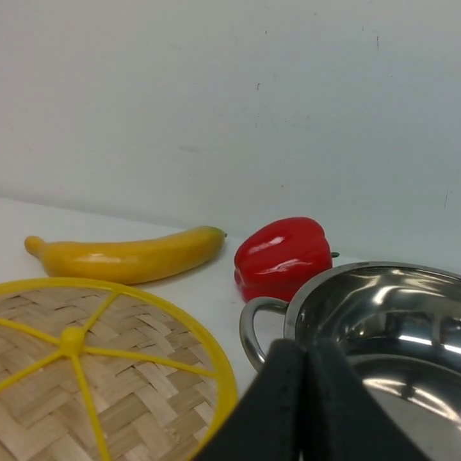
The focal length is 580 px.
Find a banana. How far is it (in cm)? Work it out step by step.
Location: (137, 261)
Opposite edges: (41, 262), (218, 252)
Apparent size = sqrt((218 - 41)^2 + (262 - 252)^2) = 177 px
Real size: about 16.2 cm
Depth = focal length * real size / apparent size = 580 * 16.2 / 177 = 53.1 cm
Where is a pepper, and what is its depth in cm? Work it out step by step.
Location: (282, 255)
Opposite edges: (239, 291), (322, 228)
Apparent size = sqrt((322 - 239)^2 + (291 - 228)^2) = 104 px
Real size: about 9.4 cm
Depth = focal length * real size / apparent size = 580 * 9.4 / 104 = 52.4 cm
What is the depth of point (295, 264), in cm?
50.5
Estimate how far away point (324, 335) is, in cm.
44.4
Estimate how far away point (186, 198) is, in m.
0.62
